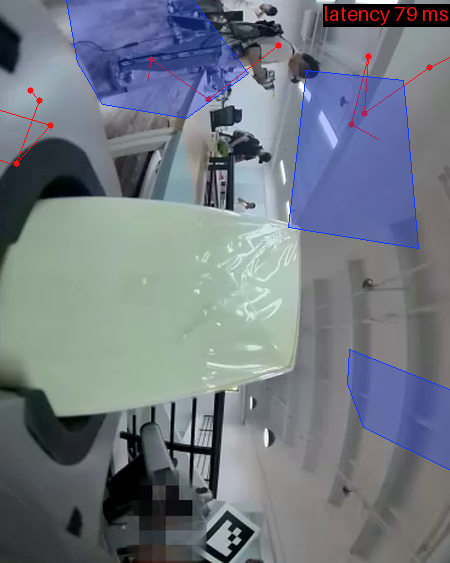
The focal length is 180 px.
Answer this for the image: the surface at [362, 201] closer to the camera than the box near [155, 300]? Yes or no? No.
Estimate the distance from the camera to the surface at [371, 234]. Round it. 2.8 m.
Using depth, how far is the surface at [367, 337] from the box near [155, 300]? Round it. 4.3 m.
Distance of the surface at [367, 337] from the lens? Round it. 3.1 m.
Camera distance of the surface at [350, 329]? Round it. 3.6 m.
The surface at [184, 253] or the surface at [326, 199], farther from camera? The surface at [326, 199].
